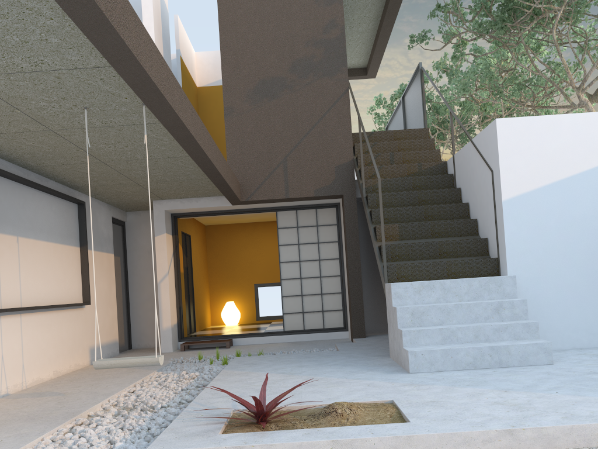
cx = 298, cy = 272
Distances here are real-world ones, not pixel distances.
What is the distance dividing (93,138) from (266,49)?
11.9ft

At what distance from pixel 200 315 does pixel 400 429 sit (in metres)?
7.29

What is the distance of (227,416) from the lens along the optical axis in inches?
122

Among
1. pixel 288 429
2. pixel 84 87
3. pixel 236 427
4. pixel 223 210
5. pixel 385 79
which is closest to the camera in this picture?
pixel 288 429

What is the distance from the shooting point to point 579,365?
402cm

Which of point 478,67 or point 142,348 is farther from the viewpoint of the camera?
point 478,67

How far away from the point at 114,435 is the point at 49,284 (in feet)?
9.86

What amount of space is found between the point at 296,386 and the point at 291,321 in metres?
4.60

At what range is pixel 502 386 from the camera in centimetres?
346

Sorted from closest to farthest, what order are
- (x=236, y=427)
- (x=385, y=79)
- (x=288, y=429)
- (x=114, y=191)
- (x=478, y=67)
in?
(x=288, y=429) → (x=236, y=427) → (x=114, y=191) → (x=478, y=67) → (x=385, y=79)

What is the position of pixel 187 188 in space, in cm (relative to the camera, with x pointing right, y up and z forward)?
(-145, 110, 673)

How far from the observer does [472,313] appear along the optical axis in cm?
455

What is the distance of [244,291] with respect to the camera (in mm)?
10544

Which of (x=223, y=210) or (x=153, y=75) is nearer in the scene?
(x=153, y=75)

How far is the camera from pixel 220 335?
7.88 meters

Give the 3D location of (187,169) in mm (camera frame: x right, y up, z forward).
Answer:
(-1227, 1146, 5687)

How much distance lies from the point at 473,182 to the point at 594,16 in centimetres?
395

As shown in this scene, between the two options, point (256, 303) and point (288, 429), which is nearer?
point (288, 429)

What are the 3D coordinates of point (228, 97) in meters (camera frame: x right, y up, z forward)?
(-0.98, 2.43, 7.14)

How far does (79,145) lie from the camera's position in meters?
4.58

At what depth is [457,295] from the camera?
4756mm

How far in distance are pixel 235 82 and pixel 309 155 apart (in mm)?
1459

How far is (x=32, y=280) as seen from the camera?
5200 millimetres
